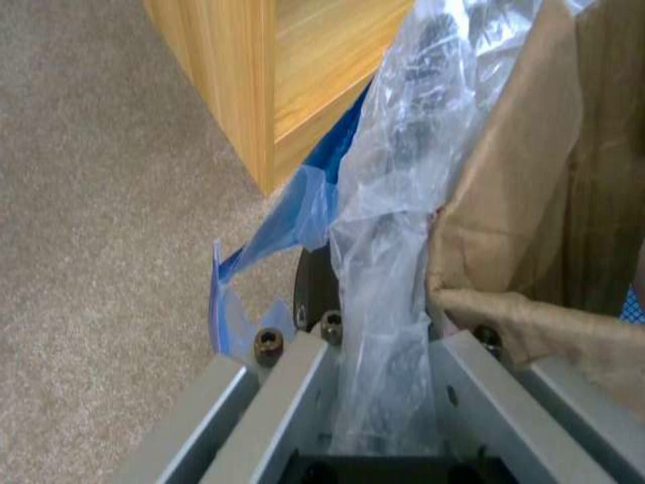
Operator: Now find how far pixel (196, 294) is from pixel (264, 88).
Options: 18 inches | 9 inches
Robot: 9 inches
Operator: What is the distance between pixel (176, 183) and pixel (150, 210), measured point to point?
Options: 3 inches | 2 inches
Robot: 2 inches
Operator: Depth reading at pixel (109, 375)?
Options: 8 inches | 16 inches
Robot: 16 inches
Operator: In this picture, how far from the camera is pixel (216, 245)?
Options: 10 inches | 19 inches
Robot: 19 inches
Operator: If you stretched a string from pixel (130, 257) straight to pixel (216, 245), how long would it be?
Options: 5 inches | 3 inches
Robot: 5 inches
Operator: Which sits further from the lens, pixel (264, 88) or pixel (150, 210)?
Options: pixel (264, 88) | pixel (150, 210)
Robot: pixel (150, 210)
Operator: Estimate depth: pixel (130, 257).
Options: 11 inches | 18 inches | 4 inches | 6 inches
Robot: 18 inches
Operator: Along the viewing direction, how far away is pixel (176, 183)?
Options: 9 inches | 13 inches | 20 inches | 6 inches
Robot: 20 inches
